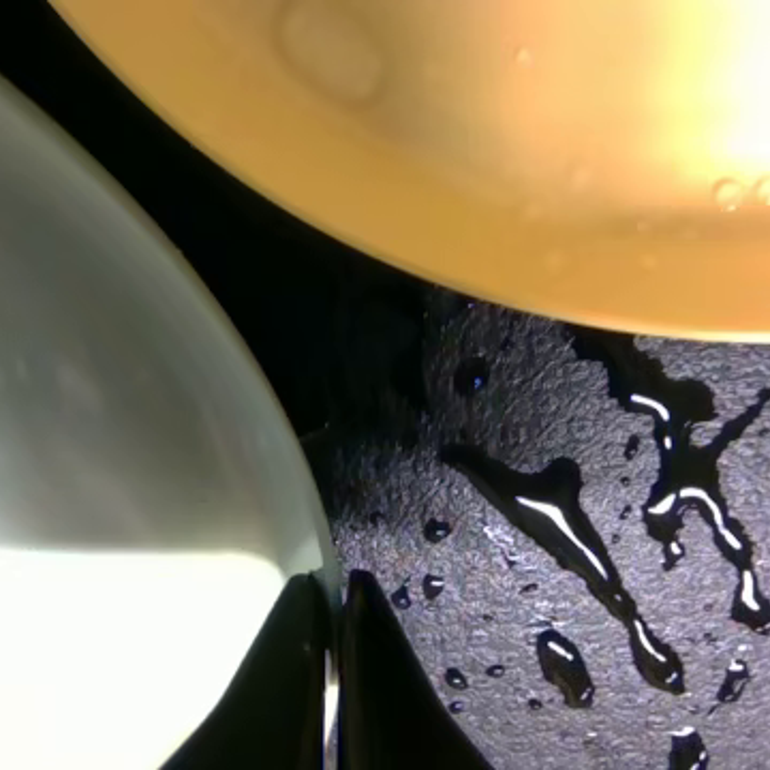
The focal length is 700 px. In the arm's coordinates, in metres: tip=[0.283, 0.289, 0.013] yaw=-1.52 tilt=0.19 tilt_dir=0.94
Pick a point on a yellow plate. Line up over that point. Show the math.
Yellow plate: pixel (659, 167)
Spot straight below the gripper: (342, 552)
Gap right in the picture: about 0.038 m
Gap up in the picture: about 0.061 m
Picture right, in the arm's axes = (cos(yaw), sin(yaw)) = (cos(-1.52), sin(-1.52)) = (0.051, -0.999)
Picture up, in the arm's axes = (-sin(yaw), cos(yaw)) = (0.999, 0.051)
Move = gap right * picture right + gap up * picture up = 0.038 * (0.051, -0.999) + 0.061 * (0.999, 0.051) = (0.063, -0.035) m
Goal = tip + move = (0.283, 0.289) + (0.063, -0.035) = (0.346, 0.254) m
Length of the move = sqrt(0.063^2 + (-0.035)^2) = 0.072 m
Lined up to begin with (within 0.02 m)? 0.072 >= 0.02, so no
